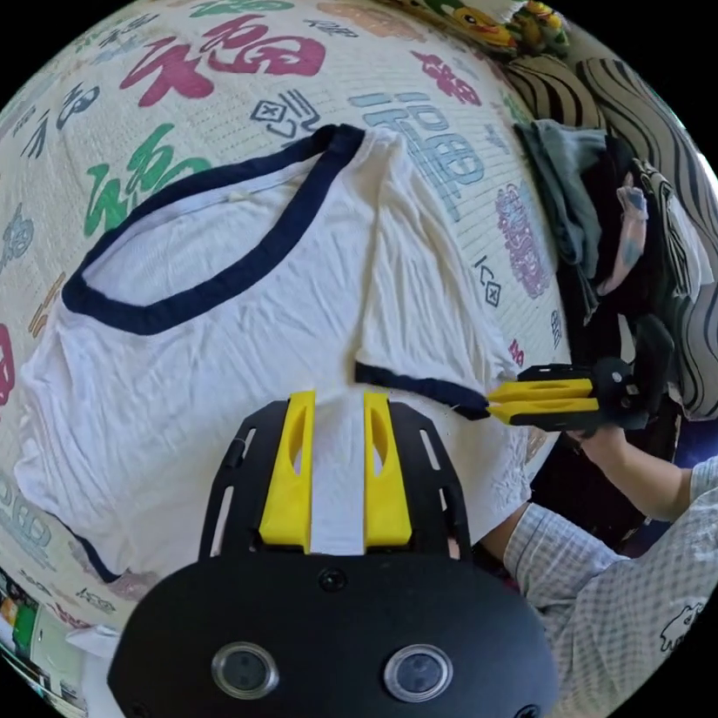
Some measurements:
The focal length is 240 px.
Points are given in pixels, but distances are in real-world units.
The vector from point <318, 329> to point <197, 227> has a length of 12 cm.
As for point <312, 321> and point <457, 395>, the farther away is point <457, 395>.
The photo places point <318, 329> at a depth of 20 cm.
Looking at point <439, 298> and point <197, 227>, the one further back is point <439, 298>.
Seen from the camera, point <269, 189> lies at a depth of 16 cm.
